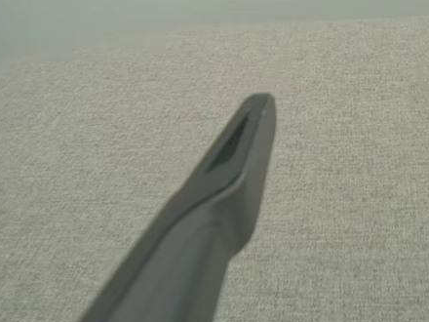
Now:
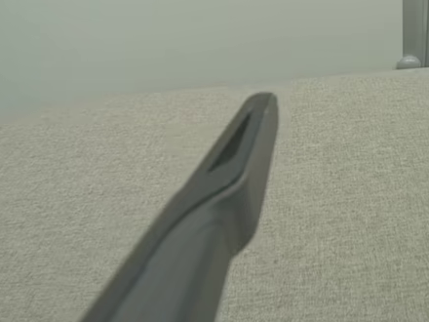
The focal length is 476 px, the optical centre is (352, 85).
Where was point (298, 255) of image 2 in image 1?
[388, 194]
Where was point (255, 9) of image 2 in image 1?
out of view
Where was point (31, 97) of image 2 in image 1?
[98, 27]
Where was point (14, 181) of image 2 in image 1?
[88, 100]
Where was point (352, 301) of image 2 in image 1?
out of view
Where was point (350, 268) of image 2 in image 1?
out of view
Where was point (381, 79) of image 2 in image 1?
out of view
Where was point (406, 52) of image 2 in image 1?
out of view
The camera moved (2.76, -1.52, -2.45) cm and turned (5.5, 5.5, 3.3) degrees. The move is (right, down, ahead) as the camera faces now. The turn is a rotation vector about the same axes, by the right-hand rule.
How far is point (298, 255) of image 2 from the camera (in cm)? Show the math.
Match in image 1: (388, 194)
Lens distortion: small
With the camera's turn undone = (388, 194) rotated by (-5.5, -5.5, -3.3) degrees = (350, 242)
Disparity in x = 350 − 298 = 52 px
Pixels from centre = 350 − 352 = -2 px
Depth = (focal length × move right − pixels from centre × move ahead) / disparity = (476 × 2.76 − (-2) × (-2.45)) / 52 = (1313.76 − 4.9) / 52 = 1308.86 / 52 = 25.2 cm
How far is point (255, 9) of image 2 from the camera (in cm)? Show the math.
Match in image 1: out of view, so can't triangulate
Estimated depth ≈ 70.5 cm
